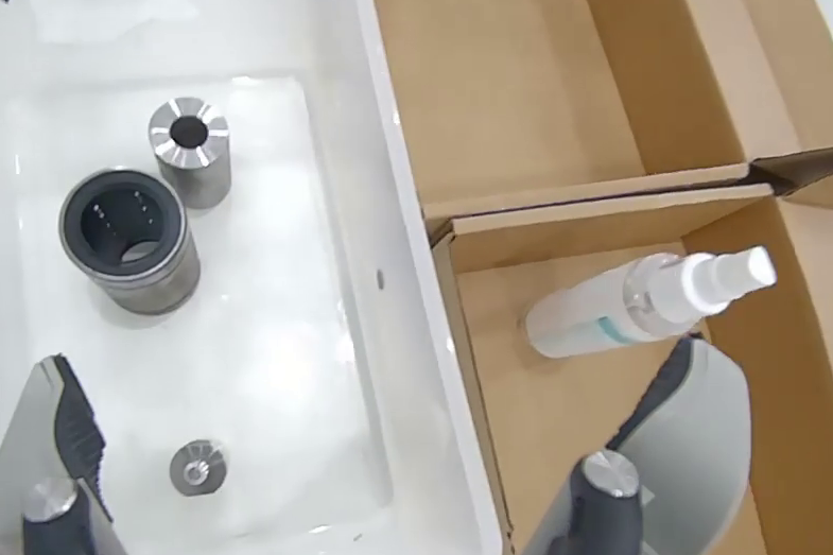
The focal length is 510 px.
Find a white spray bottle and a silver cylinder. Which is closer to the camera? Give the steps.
White spray bottle: at (648, 302), depth ≈ 21.5 cm
Silver cylinder: at (190, 149), depth ≈ 24.5 cm
Depths: 21.5 < 24.5
Closer to the camera: white spray bottle
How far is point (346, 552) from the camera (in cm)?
27.2
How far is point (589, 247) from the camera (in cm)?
31.3
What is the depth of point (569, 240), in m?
0.29
